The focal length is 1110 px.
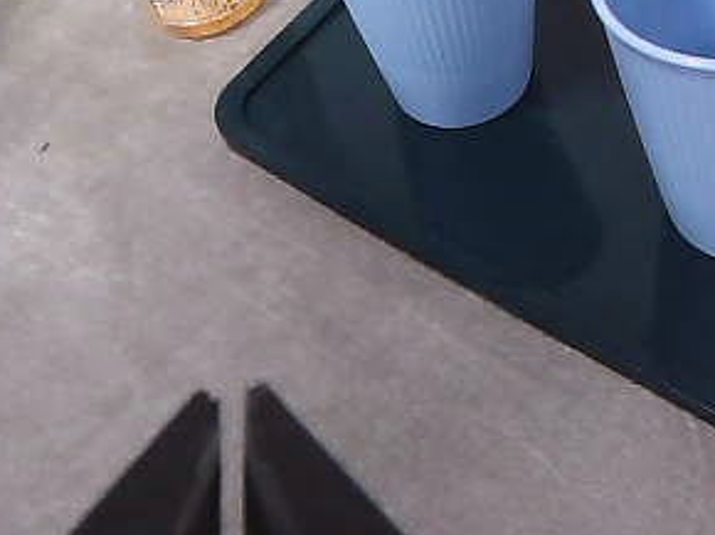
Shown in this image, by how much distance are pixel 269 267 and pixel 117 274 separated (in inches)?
2.66

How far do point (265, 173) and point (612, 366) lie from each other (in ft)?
0.542

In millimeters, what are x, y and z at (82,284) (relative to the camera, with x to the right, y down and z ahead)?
(-115, 8, 458)

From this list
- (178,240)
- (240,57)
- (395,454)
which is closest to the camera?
(395,454)

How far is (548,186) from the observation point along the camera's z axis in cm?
42.4

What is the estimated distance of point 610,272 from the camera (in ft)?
1.302

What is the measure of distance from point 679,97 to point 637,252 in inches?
3.64

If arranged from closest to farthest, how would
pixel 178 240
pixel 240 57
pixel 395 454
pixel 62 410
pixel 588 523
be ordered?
pixel 588 523
pixel 395 454
pixel 62 410
pixel 178 240
pixel 240 57

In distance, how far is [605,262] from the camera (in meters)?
0.399

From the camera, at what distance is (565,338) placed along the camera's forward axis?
1.268ft

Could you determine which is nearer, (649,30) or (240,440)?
(649,30)

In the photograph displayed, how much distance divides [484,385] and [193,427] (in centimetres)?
28.5

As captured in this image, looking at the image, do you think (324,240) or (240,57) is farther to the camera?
(240,57)

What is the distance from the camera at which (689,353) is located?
373mm

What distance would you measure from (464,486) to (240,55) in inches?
9.34

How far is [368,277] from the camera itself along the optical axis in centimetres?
42.4

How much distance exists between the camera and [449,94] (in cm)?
43.1

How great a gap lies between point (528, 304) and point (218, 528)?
0.957 feet

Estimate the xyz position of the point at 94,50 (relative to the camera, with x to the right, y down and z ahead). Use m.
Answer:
(-0.131, -0.109, 0.541)

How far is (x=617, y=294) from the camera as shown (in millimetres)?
391

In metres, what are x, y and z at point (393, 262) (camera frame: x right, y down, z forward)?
(0.013, -0.002, 0.425)

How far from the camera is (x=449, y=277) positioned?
1.359ft

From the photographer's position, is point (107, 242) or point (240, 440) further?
point (107, 242)
